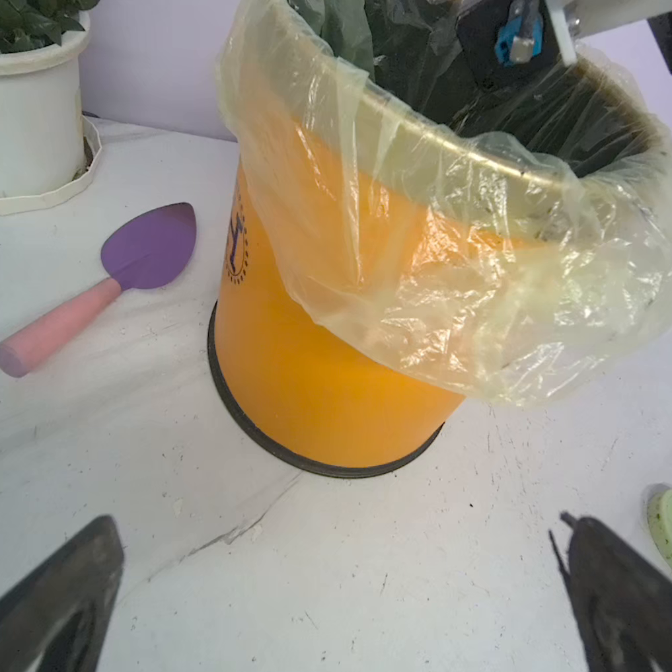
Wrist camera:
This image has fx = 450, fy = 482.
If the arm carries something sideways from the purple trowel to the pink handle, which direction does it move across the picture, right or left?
left

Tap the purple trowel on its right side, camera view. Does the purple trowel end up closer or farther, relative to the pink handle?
closer

